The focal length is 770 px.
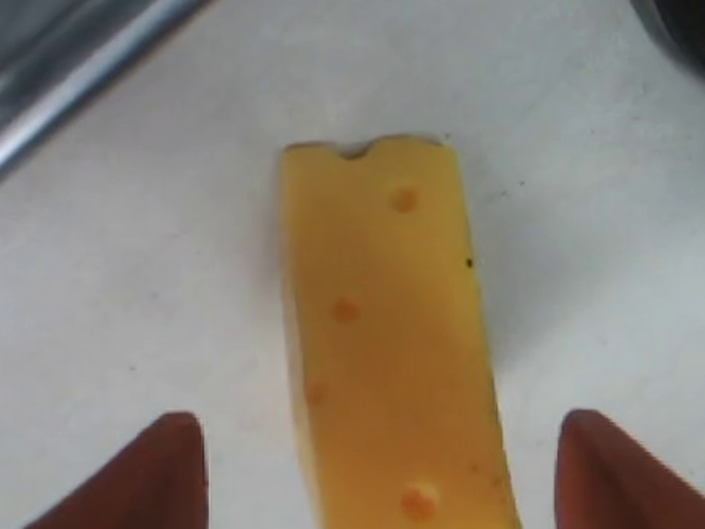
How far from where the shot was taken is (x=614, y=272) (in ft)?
0.530

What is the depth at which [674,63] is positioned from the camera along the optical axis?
0.143 metres

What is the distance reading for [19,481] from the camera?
0.156m

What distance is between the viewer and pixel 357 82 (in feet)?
0.435

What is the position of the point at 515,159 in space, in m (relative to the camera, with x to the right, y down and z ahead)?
(0.031, -0.020, 0.145)

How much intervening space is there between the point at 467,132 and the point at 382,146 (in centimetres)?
1.7

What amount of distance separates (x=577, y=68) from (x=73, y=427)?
117 mm

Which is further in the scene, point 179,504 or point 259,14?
point 259,14

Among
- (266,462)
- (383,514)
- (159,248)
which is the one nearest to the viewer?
(383,514)

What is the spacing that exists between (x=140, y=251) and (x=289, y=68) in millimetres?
42

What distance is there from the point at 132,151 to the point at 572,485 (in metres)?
0.087

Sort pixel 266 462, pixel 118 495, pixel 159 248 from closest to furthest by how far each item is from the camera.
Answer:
pixel 118 495 → pixel 159 248 → pixel 266 462

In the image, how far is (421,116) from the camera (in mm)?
138

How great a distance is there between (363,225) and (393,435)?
0.115 feet

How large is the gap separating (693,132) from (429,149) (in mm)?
55

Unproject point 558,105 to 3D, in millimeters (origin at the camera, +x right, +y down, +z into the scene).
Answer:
(38, -29, 142)

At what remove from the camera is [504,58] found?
0.445 ft

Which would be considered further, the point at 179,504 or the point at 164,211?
the point at 164,211

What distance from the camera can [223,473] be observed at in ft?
0.542

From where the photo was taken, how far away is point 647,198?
0.508ft

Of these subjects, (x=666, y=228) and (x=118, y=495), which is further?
(x=666, y=228)

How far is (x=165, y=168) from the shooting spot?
5.24 inches

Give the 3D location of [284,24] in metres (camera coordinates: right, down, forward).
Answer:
(-0.011, -0.039, 0.126)
